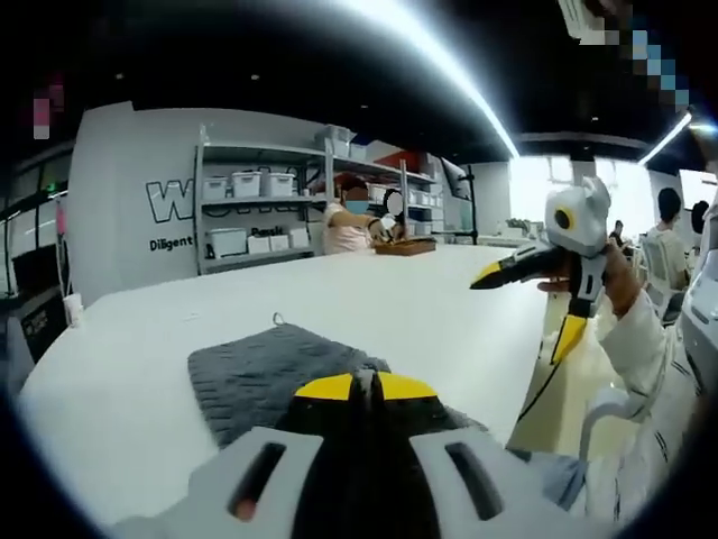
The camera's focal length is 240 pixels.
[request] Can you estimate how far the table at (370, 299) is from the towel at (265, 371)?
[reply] 35.0 cm.
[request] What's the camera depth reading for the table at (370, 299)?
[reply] 56.5 cm.
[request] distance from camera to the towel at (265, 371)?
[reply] 24.4 cm.
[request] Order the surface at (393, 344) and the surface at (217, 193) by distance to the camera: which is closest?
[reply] The surface at (393, 344).
